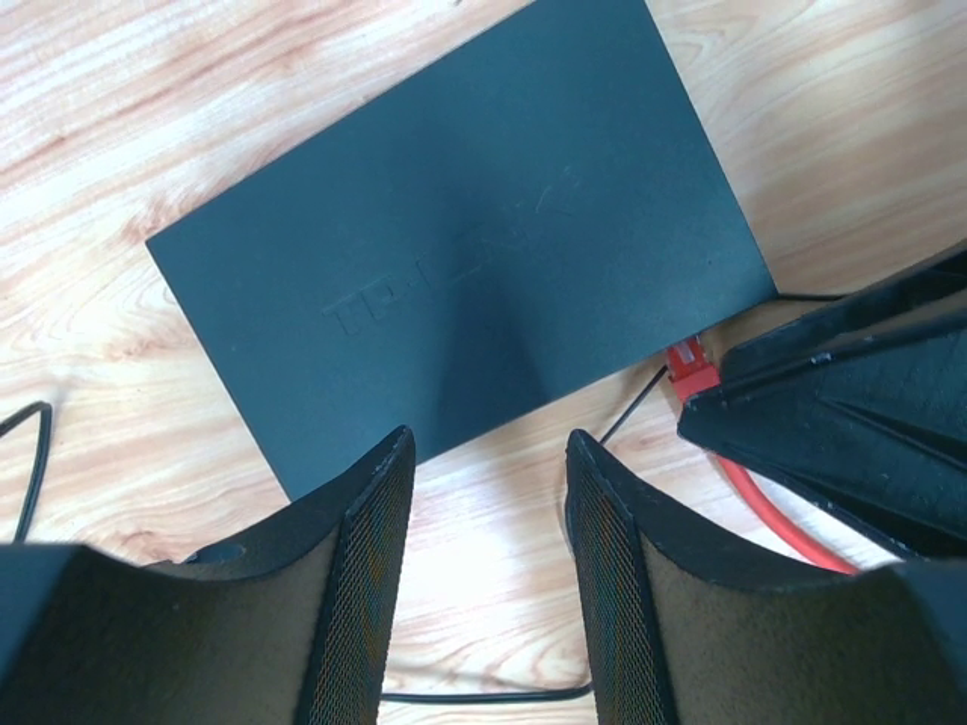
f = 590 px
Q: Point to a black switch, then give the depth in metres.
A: column 454, row 257, 0.17 metres
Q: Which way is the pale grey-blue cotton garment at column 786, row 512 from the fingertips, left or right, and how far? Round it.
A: I can't tell, because I don't see any pale grey-blue cotton garment.
